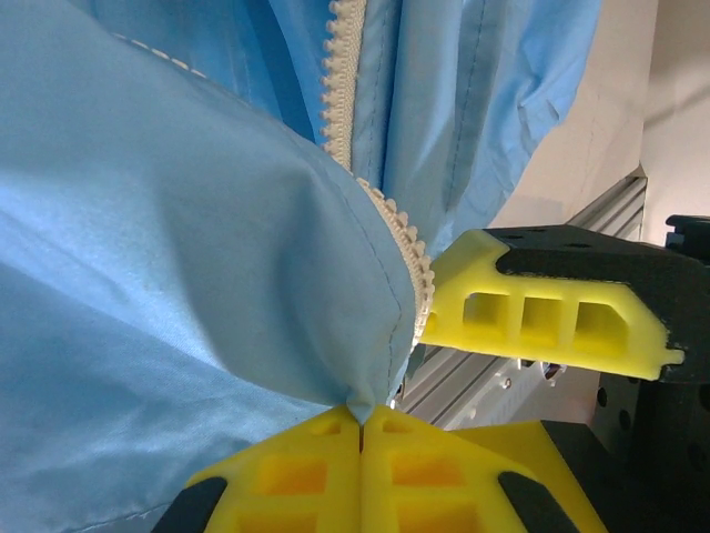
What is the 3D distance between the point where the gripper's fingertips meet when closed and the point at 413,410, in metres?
0.221

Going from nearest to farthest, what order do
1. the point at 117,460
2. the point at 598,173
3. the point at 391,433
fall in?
1. the point at 391,433
2. the point at 117,460
3. the point at 598,173

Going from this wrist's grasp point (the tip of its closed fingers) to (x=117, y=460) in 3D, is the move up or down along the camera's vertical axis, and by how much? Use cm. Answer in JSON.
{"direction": "down", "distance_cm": 2.8}

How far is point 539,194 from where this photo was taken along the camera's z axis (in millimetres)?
380

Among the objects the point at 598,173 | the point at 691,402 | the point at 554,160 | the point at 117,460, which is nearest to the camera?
the point at 691,402

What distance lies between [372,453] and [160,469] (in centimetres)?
11.0

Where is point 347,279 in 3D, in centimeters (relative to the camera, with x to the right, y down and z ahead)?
(-0.2, 0.3, 9.3)

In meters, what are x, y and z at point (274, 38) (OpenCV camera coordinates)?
(-0.026, -0.073, 0.138)

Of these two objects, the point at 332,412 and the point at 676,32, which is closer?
the point at 332,412

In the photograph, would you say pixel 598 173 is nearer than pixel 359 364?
No

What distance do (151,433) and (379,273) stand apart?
101mm

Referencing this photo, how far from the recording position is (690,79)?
0.564 m

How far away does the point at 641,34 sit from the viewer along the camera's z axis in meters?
0.493

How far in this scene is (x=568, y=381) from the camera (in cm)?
54.8

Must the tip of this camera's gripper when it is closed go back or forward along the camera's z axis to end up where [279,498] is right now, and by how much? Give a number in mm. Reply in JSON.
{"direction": "back", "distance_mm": 33}

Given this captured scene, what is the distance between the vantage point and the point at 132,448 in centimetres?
14.0

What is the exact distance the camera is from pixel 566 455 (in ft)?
0.434

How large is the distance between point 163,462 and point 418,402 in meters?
0.194

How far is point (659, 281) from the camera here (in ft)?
0.269

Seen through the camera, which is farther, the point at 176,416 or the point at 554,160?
the point at 554,160

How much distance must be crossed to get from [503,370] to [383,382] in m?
0.337

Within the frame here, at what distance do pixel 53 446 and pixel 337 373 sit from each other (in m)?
0.097

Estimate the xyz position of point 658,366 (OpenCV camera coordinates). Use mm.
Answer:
(61, 20, 87)

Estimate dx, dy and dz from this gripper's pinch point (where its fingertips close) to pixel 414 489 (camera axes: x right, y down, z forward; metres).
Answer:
(0.007, -0.003, -0.031)

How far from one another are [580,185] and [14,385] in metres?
0.476

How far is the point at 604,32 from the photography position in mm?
412

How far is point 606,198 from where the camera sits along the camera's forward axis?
1.699 feet
